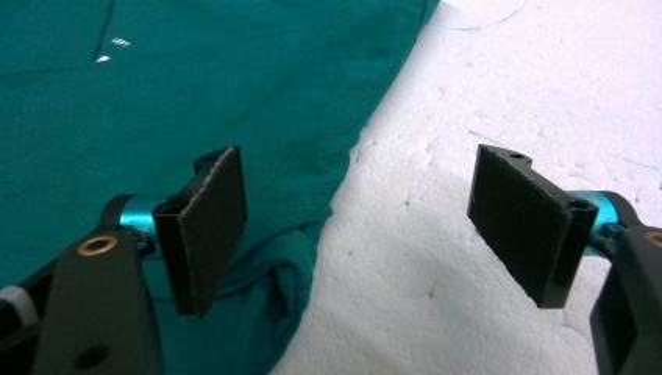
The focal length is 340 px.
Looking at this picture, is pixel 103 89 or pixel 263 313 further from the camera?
pixel 103 89

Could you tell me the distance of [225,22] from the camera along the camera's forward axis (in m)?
0.197

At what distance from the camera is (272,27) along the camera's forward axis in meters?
0.188

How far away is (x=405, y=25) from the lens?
0.523 ft

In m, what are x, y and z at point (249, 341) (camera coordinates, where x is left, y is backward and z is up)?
(0.024, -0.099, -0.045)

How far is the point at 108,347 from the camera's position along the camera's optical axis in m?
0.040

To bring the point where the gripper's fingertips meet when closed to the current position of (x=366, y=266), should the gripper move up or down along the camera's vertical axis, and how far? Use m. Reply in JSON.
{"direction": "down", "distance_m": 0.020}

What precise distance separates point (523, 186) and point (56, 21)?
11.07 inches

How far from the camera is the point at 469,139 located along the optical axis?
138 mm

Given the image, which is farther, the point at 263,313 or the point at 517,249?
the point at 263,313

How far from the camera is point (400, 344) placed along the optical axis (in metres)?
0.100

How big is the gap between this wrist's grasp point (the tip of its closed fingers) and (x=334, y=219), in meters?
0.015

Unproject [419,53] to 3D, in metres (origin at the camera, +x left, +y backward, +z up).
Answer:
(-0.045, -0.171, 0.067)

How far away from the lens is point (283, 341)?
0.102 meters

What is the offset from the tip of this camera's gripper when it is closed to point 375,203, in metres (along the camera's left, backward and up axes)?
(-0.008, -0.014, 0.000)

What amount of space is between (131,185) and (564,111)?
0.569ft

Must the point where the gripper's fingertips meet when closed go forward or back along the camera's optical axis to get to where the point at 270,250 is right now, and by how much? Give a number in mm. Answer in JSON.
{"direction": "back", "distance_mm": 26}

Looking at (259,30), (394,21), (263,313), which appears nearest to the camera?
(263,313)

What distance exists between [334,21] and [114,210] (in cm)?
14.6

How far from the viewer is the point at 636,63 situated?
0.152m

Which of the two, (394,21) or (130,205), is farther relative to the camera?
(394,21)

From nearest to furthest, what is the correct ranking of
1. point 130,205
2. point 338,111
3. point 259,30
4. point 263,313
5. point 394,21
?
point 130,205
point 263,313
point 338,111
point 394,21
point 259,30

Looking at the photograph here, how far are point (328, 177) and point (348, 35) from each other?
0.262 feet

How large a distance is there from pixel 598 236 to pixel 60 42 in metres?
0.272

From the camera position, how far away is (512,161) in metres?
0.077

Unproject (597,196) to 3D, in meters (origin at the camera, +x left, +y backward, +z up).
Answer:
(-0.056, -0.070, -0.002)
